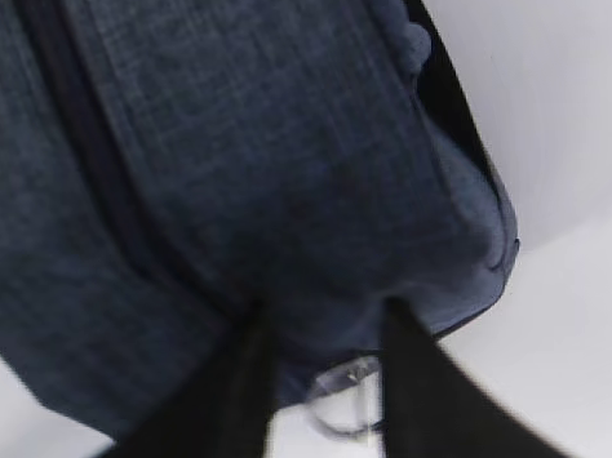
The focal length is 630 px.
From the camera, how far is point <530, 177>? 279 millimetres
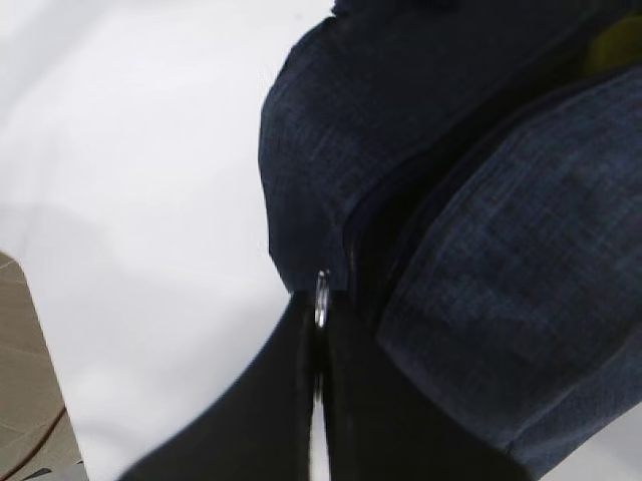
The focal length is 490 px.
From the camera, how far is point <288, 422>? 68 millimetres
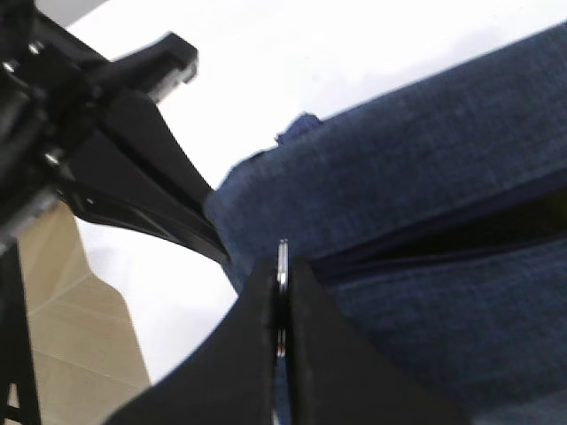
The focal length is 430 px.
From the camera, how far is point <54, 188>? 189 millimetres
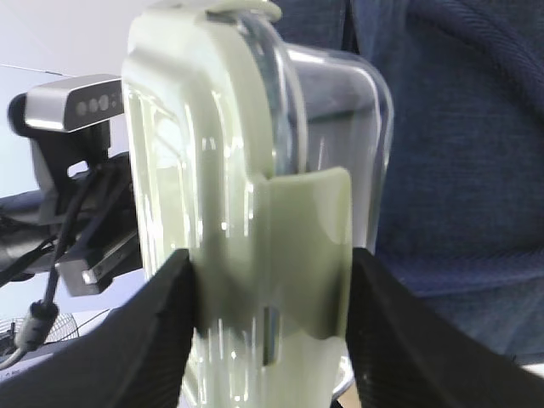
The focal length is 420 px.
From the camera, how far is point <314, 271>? 97 millimetres
